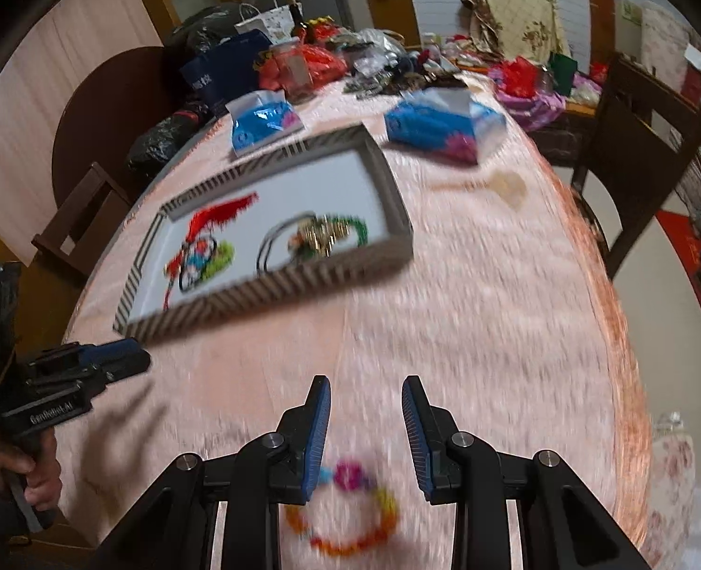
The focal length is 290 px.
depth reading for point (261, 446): 7 centimetres.
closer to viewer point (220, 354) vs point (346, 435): Point (346, 435).
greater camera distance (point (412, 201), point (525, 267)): Point (412, 201).
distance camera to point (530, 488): 5 centimetres.
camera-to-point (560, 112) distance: 110 centimetres.
